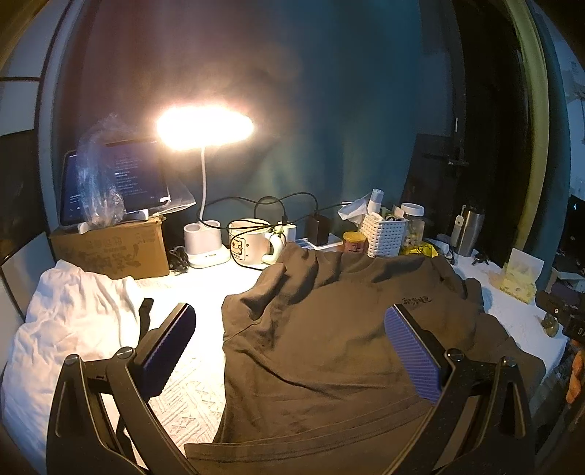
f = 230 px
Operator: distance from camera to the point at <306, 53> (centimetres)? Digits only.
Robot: 34.2
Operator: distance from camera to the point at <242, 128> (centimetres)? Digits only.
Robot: 36.0
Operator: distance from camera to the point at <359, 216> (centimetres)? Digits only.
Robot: 53.8
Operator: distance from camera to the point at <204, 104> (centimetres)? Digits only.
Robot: 38.2
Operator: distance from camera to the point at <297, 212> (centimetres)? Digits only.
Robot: 53.7
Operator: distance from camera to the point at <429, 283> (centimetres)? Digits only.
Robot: 42.2
